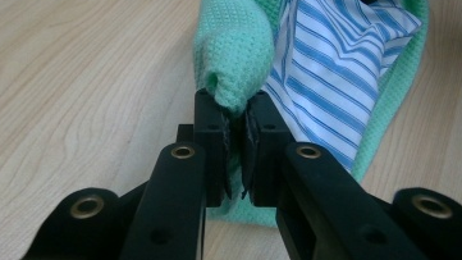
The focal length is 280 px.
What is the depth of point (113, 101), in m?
0.18
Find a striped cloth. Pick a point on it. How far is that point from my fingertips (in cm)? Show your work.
Where the fingertips would meet: at (234, 119), depth ≈ 11.2 cm
Striped cloth: at (342, 37), depth ≈ 12.7 cm
Ahead = object depth − fingertip depth = 12.7 − 11.2 = 1.5 cm
Right of the fingertips ≈ 5.1 cm
Down from the fingertips ≈ -3.7 cm
Straight-line distance = √(ahead² + right² + down²) = √(1.5² + 5.1² + (-3.7)²) = 6.5 cm
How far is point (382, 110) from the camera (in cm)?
17.7
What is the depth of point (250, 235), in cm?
14.7
